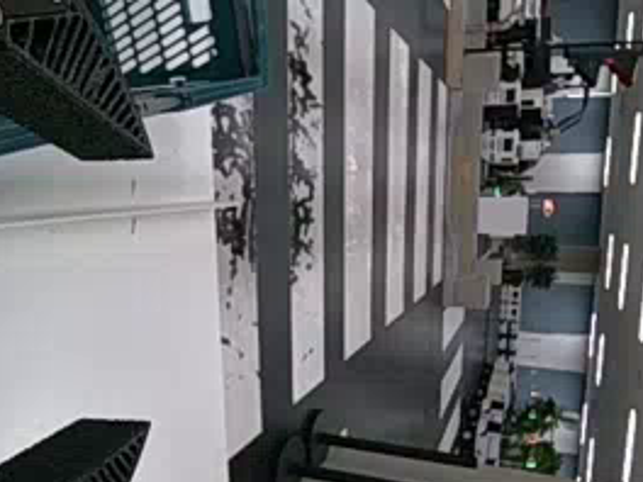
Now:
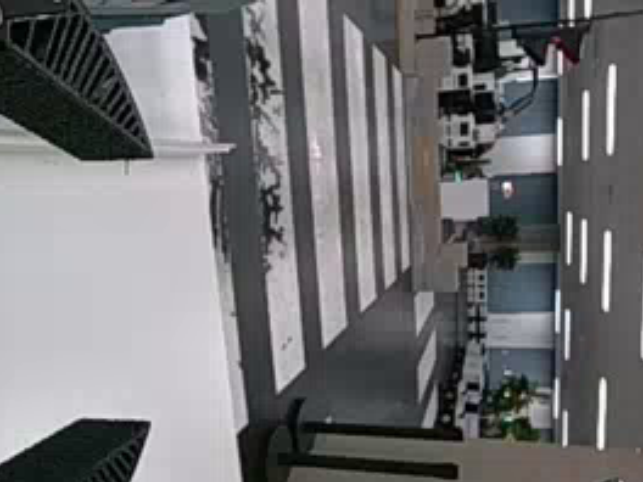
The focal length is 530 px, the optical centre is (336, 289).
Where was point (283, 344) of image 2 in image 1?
[304, 355]
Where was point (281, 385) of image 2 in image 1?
[298, 395]
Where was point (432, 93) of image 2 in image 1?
[477, 107]
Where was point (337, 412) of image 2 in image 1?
[354, 424]
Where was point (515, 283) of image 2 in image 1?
[550, 303]
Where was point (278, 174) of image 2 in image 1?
[312, 186]
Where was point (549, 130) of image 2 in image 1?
[597, 149]
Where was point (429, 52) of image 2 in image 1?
[477, 66]
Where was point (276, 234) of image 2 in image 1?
[305, 246]
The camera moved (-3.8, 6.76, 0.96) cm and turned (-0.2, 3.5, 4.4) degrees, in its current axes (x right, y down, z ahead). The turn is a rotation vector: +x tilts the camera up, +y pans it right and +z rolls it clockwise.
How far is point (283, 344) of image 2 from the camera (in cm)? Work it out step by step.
In image 1: (304, 355)
Lens distortion: small
With the camera's turn undone = (304, 355) rotated by (0.2, -3.5, -4.4) degrees = (277, 357)
Shift in y = 357 − 344 = 13 px
Pixels from centre = 357 − 289 = 68 px
Depth = (focal length × move down − pixels from centre × move ahead) ÷ shift = (530 × 6.76 − 68 × 0.96) ÷ 13 = (3582.8 − 65.28) ÷ 13 = 3517.52 ÷ 13 = 270.6 cm
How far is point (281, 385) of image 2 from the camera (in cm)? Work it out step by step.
In image 1: (298, 395)
Lens distortion: small
With the camera's turn undone = (298, 395) rotated by (0.2, -3.5, -4.4) degrees = (274, 398)
Shift in y = 398 − 385 = 13 px
Pixels from centre = 398 − 289 = 109 px
Depth = (focal length × move down − pixels from centre × move ahead) ÷ shift = (530 × 6.76 − 109 × 0.96) ÷ 13 = (3582.8 − 104.64) ÷ 13 = 3478.16 ÷ 13 = 267.6 cm
